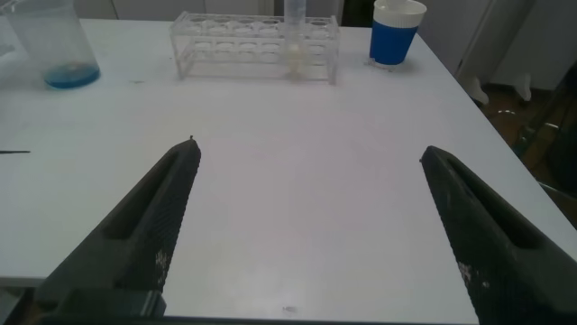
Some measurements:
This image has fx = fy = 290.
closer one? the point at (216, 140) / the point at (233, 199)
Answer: point at (233, 199)
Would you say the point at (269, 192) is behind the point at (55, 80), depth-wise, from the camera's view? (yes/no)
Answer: No.
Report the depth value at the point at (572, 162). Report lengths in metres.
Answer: 1.163
